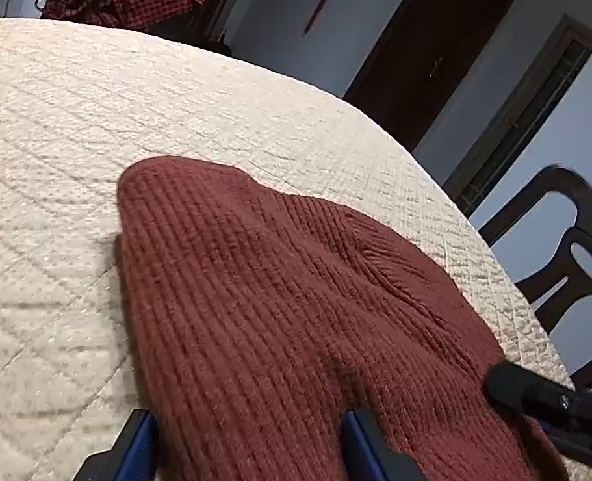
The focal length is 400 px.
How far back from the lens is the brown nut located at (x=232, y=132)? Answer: not in frame
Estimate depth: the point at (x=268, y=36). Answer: 111.2 inches
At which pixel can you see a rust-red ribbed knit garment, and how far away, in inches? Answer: (x=290, y=334), 5.0 inches
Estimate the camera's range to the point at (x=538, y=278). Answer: 26.5 inches
